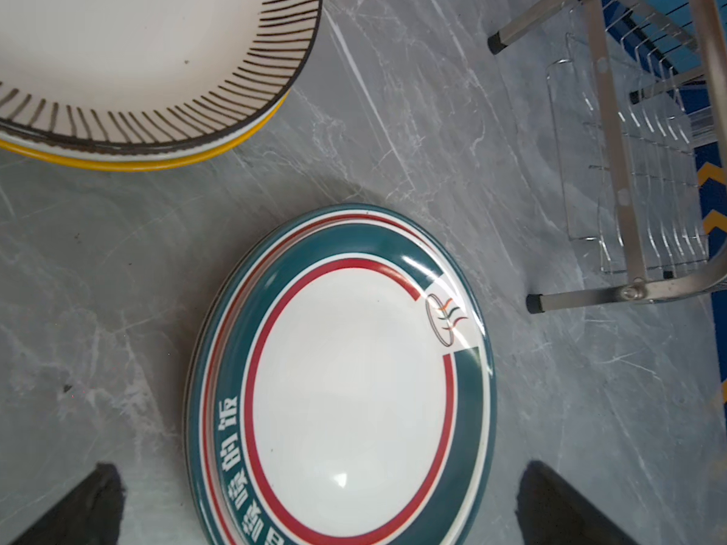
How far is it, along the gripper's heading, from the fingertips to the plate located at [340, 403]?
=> 103 mm or so.
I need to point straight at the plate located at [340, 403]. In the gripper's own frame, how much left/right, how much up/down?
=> Shift 8 mm to the right and 82 mm down.
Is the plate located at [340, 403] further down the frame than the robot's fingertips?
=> No.
